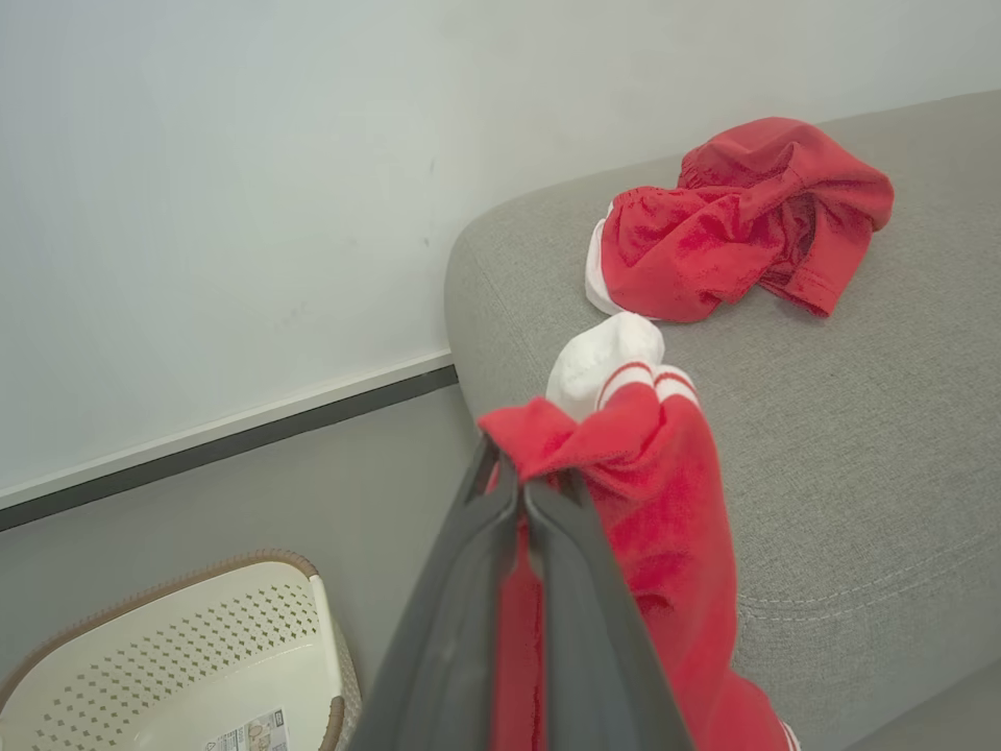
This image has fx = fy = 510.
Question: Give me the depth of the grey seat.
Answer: Close to 27.2 centimeters.

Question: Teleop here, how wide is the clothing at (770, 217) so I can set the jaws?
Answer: I'd estimate 18.7 centimeters.

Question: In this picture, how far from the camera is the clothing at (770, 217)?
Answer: The clothing at (770, 217) sits about 32.1 centimeters away.

